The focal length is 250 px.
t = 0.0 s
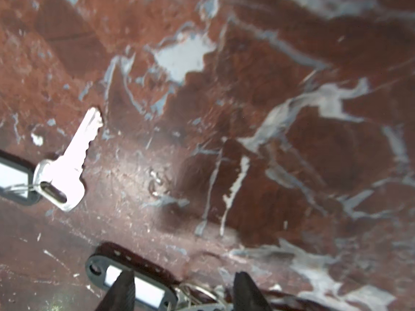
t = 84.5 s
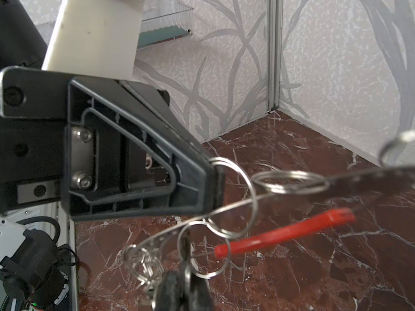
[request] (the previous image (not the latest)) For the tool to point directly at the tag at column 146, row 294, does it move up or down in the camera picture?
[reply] Down
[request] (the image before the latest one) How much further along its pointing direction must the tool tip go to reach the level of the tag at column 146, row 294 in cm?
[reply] 1.5 cm
